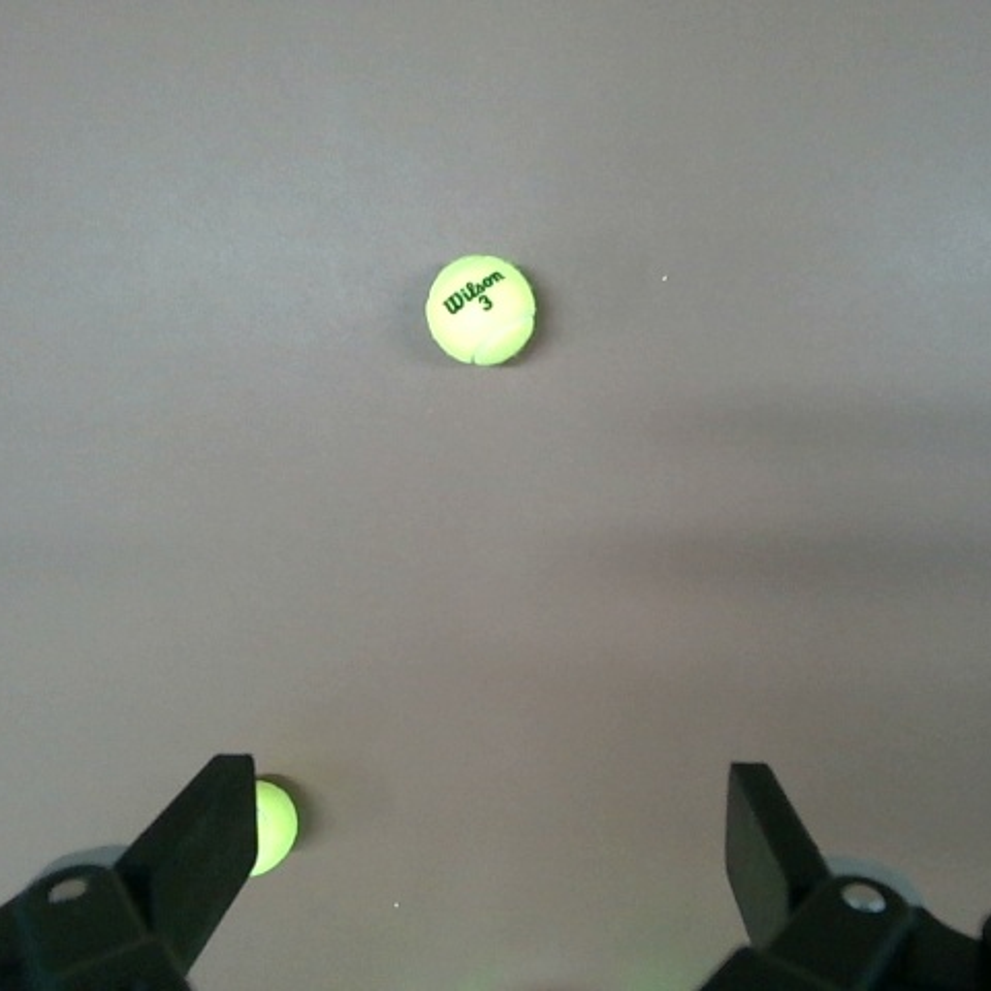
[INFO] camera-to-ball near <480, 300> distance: 48 cm.
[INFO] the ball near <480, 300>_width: 7 cm.
